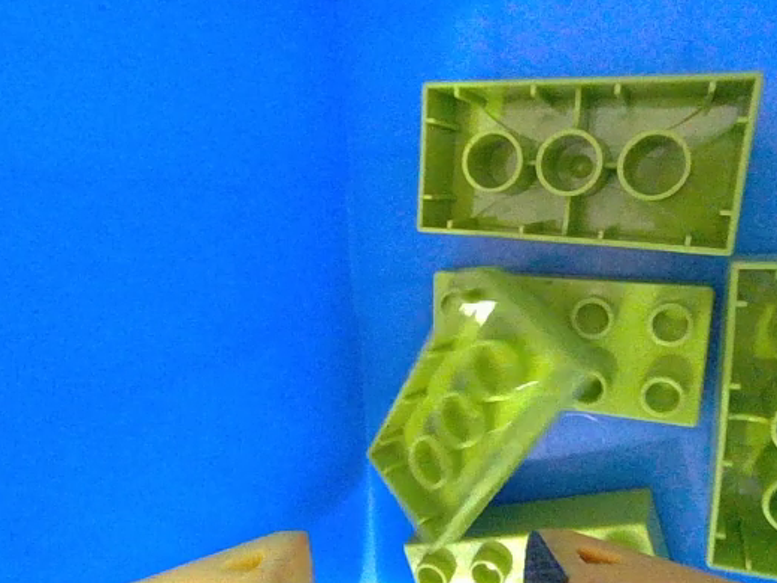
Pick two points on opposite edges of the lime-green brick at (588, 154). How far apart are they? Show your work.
Actual size ≈ 3.4 cm
Opposite edges: (585, 243), (592, 79)
Apparent size = √((592 - 585)² + (243 - 79)²) = 164 px
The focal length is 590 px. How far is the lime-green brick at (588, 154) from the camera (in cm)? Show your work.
Distance = focal length · actual size / apparent size = 590 · 3.4 / 164 = 12.2 cm
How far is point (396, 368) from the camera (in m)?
0.171
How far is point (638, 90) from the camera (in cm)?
11.8
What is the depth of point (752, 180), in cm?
12.3
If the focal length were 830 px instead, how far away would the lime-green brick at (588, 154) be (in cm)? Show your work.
Distance = focal length · actual size / apparent size = 830 · 3.4 / 164 = 17.2 cm
